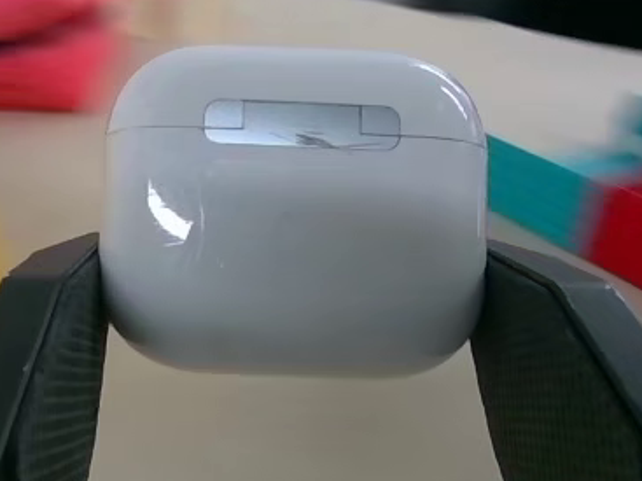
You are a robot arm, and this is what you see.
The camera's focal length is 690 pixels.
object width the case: 51 millimetres
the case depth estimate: 86 millimetres
